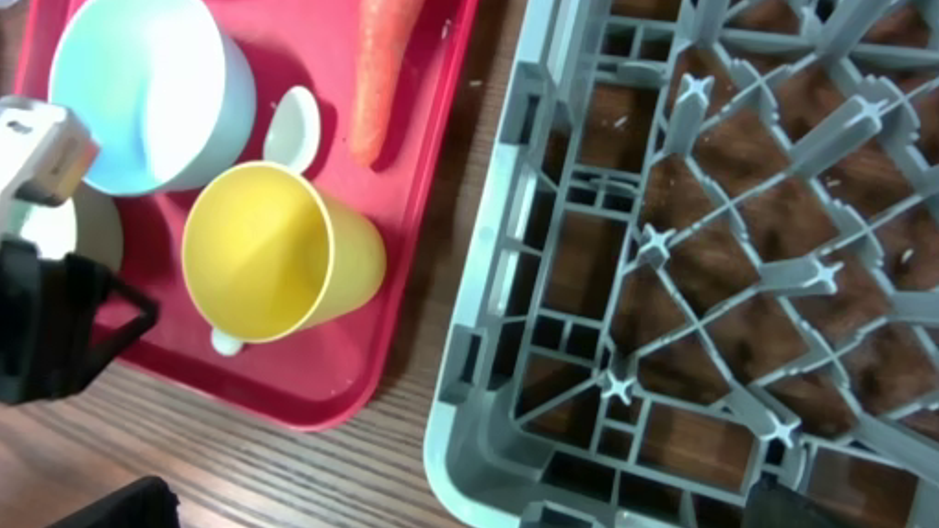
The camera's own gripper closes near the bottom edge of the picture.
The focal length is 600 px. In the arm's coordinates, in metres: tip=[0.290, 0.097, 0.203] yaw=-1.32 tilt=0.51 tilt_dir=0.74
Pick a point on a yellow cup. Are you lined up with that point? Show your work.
Yellow cup: pixel (282, 249)
Where the gripper would land: (567, 368)
Gap right in the image ≈ -0.144 m
Gap up in the image ≈ 0.060 m
Image right, in the arm's axes = (cos(yaw), sin(yaw)) = (cos(-1.32), sin(-1.32)) = (0.248, -0.969)
Image up, in the arm's axes = (-sin(yaw), cos(yaw)) = (0.969, 0.248)
Move = gap right × image right + gap up × image up = -0.144 × (0.248, -0.969) + 0.060 × (0.969, 0.248) = (0.022, 0.154) m
Target = tip + move = (0.290, 0.097) + (0.022, 0.154) = (0.312, 0.251) m
Distance to move = √(0.022² + 0.154²) = 0.156 m
Lined up (within 0.02 m)? 0.156 ≥ 0.02, so no
